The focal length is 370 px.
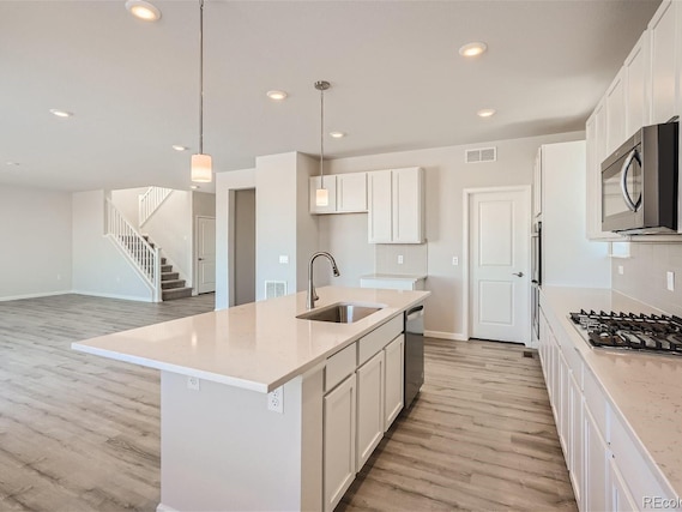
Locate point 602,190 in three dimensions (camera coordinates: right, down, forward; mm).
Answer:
(1619, -408, 2331)

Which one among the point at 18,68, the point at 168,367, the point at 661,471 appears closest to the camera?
the point at 661,471

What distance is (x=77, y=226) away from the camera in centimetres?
967

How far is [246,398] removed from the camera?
1566mm

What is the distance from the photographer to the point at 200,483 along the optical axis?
5.55ft

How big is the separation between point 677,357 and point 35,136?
6379 millimetres

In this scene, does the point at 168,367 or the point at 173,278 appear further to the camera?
the point at 173,278

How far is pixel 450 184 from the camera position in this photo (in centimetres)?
507

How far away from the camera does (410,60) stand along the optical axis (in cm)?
272

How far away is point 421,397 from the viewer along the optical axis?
3.25 meters

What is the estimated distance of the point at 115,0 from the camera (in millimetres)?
2041

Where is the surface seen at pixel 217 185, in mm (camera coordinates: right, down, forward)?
(-2241, -1281, 6718)

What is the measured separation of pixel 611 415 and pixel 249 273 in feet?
23.2

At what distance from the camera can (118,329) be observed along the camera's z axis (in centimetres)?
580

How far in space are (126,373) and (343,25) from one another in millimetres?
3744

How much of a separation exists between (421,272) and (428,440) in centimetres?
295

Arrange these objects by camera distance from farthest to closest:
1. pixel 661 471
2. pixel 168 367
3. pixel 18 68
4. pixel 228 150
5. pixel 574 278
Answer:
pixel 228 150 → pixel 574 278 → pixel 18 68 → pixel 168 367 → pixel 661 471

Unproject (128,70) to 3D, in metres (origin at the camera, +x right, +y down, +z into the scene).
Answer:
(-1.65, -1.44, 2.87)

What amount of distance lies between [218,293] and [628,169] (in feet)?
20.1

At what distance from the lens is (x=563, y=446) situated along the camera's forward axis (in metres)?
2.20

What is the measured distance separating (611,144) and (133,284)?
938 centimetres

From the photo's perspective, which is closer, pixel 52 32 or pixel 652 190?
pixel 652 190

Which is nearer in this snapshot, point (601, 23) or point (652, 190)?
point (652, 190)
